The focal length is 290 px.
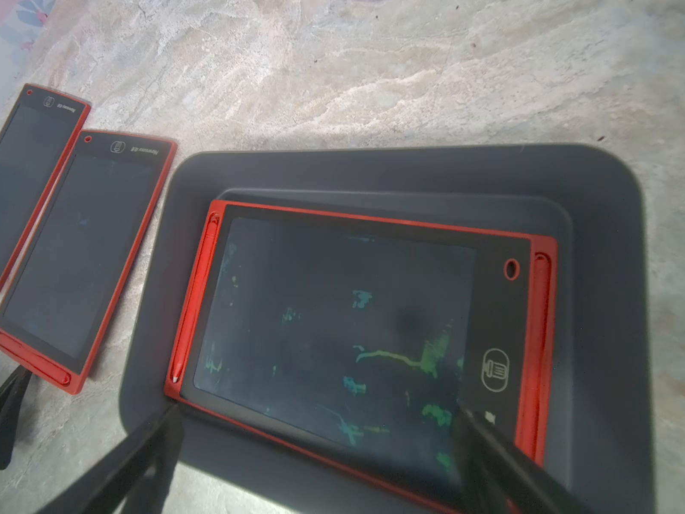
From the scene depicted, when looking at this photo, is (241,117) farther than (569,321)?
Yes

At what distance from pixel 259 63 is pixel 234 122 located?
60 mm

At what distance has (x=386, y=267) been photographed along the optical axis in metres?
0.181

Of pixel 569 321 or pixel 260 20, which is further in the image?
pixel 260 20

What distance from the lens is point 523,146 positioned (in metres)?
0.169

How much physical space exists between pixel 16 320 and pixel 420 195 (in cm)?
36.5

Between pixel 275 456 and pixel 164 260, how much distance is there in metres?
0.150

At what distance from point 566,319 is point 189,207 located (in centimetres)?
26.0

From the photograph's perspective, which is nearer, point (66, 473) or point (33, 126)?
point (66, 473)

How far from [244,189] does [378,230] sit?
0.109 m

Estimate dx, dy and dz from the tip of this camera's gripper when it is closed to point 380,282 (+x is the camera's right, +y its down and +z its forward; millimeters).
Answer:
(30, -36, 85)

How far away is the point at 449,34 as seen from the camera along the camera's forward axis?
22.8 centimetres

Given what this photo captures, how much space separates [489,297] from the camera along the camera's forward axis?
0.542 ft

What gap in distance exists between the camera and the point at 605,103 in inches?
7.29

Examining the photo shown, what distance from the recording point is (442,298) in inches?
6.71

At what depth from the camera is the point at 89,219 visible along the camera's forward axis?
0.814 ft

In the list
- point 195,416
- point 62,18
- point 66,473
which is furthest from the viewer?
point 62,18

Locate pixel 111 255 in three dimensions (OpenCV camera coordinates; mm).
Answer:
(-202, -2, 235)

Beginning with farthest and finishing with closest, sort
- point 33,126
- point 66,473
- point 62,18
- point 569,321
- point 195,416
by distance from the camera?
point 62,18 > point 33,126 > point 66,473 > point 195,416 > point 569,321

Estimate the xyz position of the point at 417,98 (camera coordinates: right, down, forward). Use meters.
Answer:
(0.056, -0.112, 0.224)

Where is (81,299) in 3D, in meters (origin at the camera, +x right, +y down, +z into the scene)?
(-0.225, 0.034, 0.230)

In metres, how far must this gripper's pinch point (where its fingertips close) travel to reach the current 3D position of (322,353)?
0.085

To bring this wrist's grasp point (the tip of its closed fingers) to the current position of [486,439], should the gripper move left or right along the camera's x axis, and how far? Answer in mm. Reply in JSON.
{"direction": "right", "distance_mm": 44}

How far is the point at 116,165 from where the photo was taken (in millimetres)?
253

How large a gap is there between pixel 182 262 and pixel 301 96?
0.166 m

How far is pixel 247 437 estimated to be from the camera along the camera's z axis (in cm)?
18.0

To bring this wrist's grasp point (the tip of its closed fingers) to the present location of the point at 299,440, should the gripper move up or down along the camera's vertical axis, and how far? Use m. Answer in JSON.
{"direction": "down", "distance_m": 0.053}
